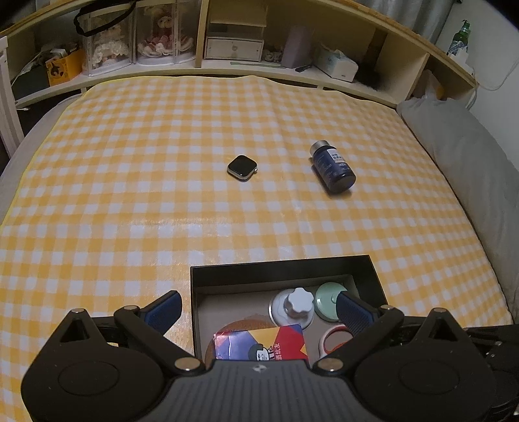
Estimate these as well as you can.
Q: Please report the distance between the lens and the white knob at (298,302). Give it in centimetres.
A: 24
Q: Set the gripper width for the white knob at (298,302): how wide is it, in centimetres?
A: 3
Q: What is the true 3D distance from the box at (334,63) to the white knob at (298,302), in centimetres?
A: 75
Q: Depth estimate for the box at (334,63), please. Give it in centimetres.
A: 60
